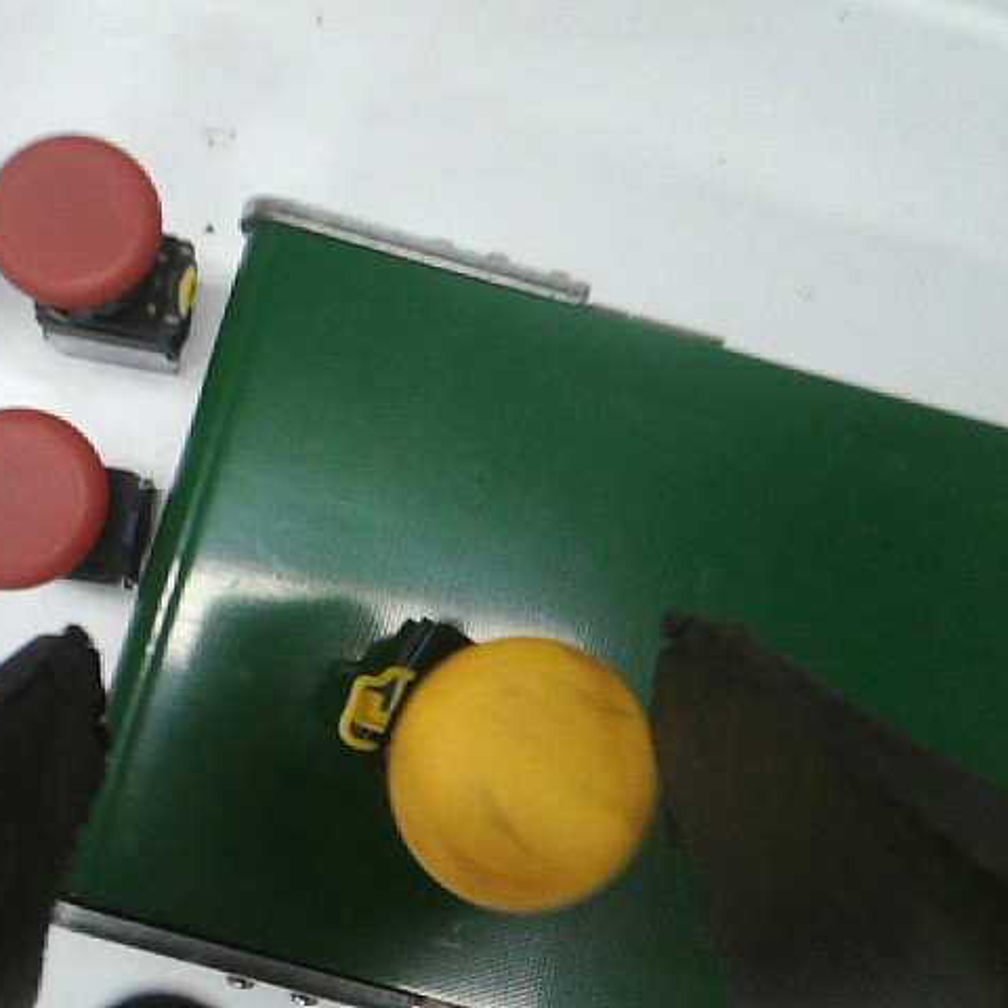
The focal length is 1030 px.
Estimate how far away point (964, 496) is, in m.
0.23
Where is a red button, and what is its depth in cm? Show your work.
Position in the image: (72, 219)
Edge pixels: (11, 159), (134, 282)
Size in the image = sqrt((134 - 11)^2 + (282 - 159)^2) = 174 px
Real size: about 3.8 cm
Depth = focal length * real size / size in the image = 1030 * 3.8 / 174 = 22.5 cm
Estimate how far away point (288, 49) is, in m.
0.32
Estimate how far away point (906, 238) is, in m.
0.32
